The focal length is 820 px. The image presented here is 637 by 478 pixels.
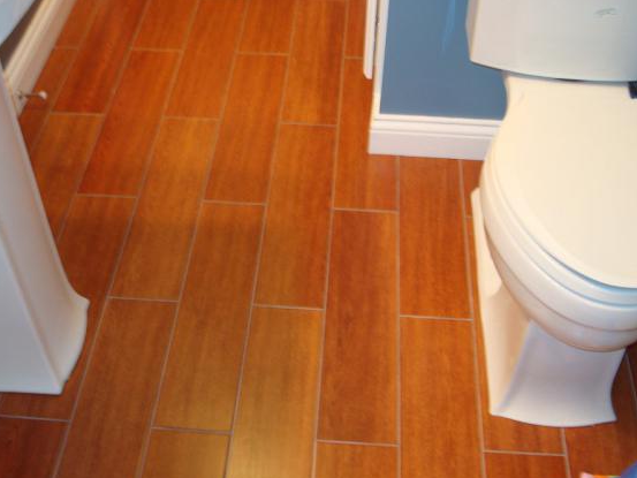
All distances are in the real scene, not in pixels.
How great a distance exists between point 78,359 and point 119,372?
90mm

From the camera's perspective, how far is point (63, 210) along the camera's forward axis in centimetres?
190

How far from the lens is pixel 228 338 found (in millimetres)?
1651

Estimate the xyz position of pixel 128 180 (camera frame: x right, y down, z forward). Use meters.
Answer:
(-0.46, -0.14, 1.96)

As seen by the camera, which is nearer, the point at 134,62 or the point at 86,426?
the point at 86,426

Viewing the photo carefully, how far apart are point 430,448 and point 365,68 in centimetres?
95

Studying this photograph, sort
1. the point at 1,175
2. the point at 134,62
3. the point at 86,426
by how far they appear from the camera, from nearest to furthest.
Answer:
1. the point at 1,175
2. the point at 86,426
3. the point at 134,62

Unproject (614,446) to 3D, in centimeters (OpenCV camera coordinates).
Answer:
(54, 38, 150)

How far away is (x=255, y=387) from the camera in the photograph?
1.57 metres

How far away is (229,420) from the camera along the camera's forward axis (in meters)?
1.52

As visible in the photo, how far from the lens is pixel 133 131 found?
2.09 meters

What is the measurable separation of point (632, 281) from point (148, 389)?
901mm

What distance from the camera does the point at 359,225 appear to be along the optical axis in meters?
1.86

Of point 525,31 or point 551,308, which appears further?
point 525,31

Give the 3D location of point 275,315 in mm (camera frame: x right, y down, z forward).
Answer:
(-88, 158, 1691)

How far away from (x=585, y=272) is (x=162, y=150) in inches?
46.1

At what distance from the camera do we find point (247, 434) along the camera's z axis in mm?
1505

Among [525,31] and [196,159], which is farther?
[196,159]

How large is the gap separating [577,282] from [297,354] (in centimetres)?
61

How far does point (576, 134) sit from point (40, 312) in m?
1.00

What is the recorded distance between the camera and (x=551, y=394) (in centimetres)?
151

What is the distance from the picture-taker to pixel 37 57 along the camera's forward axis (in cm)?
225

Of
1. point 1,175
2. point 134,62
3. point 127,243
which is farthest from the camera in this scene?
point 134,62
